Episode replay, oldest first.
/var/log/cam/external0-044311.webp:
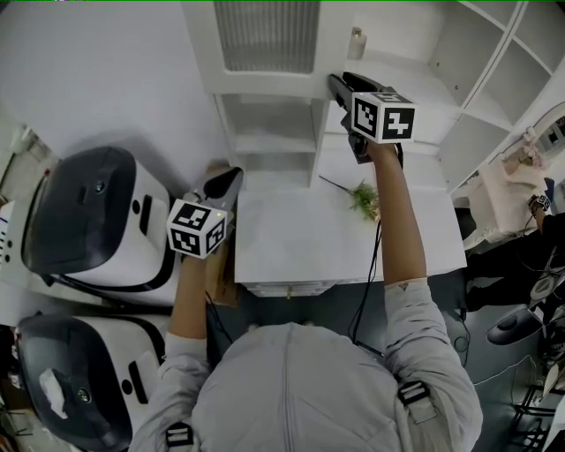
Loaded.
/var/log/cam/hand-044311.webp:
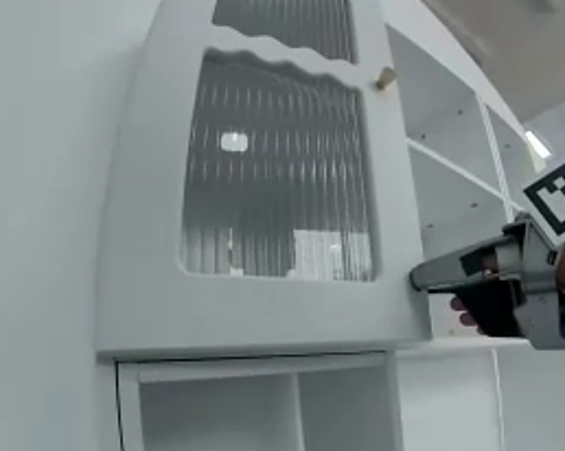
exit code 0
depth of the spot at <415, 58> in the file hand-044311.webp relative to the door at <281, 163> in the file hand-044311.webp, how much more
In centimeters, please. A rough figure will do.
34 cm.
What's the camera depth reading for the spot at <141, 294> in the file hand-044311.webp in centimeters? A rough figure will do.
24 cm.
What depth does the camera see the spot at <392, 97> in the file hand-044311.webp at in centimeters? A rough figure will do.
47 cm.
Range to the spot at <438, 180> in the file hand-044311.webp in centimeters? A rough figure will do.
59 cm.
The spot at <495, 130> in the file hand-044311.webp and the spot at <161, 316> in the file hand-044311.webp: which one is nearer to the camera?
The spot at <161, 316> in the file hand-044311.webp.
